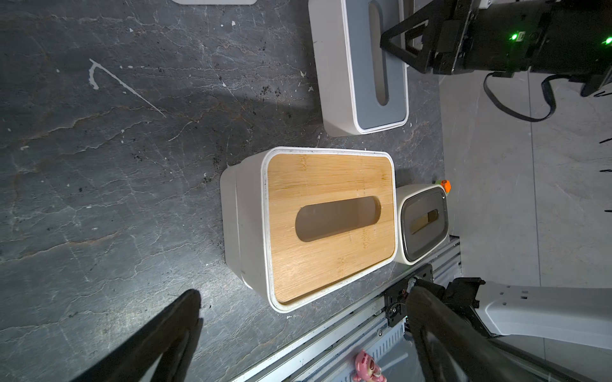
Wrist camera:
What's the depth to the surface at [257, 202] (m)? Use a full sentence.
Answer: In this image, the depth of the surface at [257, 202] is roughly 0.165 metres.
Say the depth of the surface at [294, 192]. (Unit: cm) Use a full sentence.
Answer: The camera sees the surface at [294, 192] at a depth of 17.6 centimetres.
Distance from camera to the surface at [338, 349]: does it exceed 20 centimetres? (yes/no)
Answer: yes
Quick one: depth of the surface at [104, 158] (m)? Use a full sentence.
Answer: In camera coordinates, the surface at [104, 158] has a depth of 0.194 metres.
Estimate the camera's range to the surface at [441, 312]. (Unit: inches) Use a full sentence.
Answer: The range from the camera to the surface at [441, 312] is 3.0 inches.
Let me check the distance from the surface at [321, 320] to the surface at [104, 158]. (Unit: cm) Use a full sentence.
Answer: distance from the surface at [321, 320] to the surface at [104, 158] is roughly 33.6 centimetres
